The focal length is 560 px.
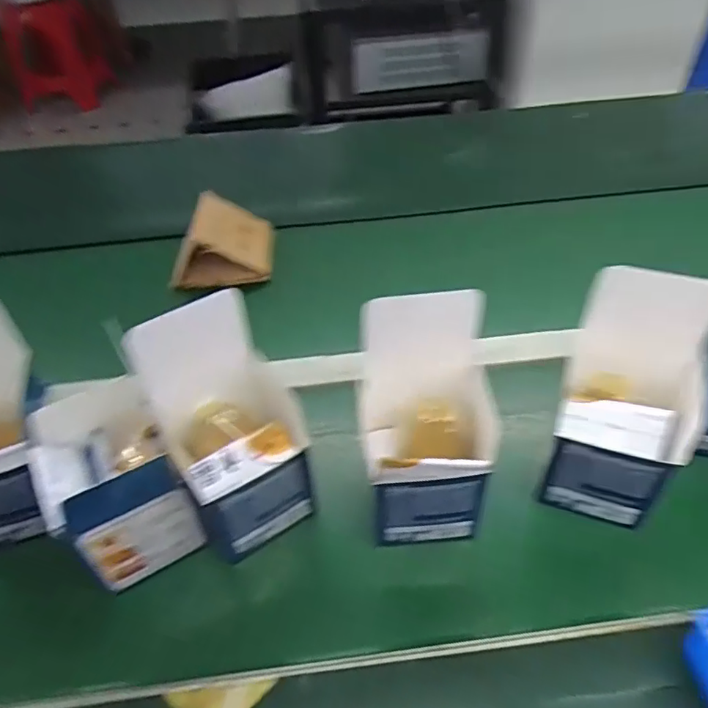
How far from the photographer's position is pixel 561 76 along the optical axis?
200.0 centimetres

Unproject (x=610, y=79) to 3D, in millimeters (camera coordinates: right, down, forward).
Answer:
(920, -986, 1995)

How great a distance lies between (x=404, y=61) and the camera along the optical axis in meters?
2.063

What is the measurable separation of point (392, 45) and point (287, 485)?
202.9 cm

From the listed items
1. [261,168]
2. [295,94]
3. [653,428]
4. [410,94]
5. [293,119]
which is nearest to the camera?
[653,428]

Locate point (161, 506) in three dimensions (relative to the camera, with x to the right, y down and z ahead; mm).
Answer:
(-130, 104, 377)

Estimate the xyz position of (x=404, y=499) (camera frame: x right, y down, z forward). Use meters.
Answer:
(0.037, 0.107, 0.410)

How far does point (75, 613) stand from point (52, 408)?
1.477 feet

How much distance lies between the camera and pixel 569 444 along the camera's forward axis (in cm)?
40.5

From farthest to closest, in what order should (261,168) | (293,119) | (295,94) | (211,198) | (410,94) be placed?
(295,94)
(410,94)
(293,119)
(261,168)
(211,198)

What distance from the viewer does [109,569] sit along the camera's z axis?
397mm

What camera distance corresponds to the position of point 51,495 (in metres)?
0.369

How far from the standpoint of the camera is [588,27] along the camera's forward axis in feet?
6.227

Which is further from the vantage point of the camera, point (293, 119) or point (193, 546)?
point (293, 119)

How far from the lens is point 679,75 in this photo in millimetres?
1977

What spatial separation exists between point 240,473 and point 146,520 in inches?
2.75

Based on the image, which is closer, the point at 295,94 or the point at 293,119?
the point at 293,119

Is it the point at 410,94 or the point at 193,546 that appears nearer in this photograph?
the point at 193,546

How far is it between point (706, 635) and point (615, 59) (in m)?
2.148

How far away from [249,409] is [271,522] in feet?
0.291

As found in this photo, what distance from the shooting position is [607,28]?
190.0 centimetres

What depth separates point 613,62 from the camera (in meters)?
1.982

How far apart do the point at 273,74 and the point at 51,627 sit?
7.483 ft
